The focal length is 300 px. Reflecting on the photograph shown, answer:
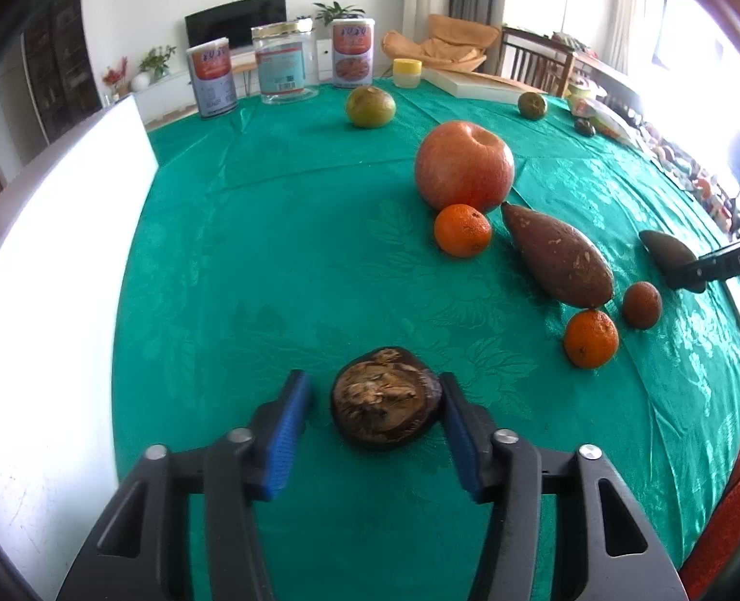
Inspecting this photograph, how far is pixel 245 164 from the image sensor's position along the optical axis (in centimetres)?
23.6

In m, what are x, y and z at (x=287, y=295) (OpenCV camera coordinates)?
(-0.043, -0.003, 0.154)

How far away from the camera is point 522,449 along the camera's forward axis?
0.066 meters

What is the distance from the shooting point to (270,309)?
0.149 meters

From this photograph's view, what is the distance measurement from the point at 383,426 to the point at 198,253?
0.521ft

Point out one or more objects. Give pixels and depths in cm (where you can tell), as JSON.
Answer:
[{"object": "dark shrivelled fruit", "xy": [387, 399], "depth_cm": 9.4}, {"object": "clear jar", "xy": [283, 62]}]

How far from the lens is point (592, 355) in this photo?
0.117 meters

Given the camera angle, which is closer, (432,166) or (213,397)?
(213,397)

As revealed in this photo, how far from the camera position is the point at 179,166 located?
0.807 ft

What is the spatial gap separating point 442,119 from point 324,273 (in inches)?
10.73

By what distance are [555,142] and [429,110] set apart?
0.178 metres

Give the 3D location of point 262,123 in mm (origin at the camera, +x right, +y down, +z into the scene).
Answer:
(-130, -215, 298)

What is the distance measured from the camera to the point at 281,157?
0.789 ft

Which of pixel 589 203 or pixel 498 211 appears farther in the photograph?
pixel 589 203

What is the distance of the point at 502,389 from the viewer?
0.411 feet

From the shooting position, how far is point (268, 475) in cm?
6.4

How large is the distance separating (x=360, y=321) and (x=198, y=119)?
43.1 centimetres

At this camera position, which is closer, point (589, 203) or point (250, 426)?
point (250, 426)
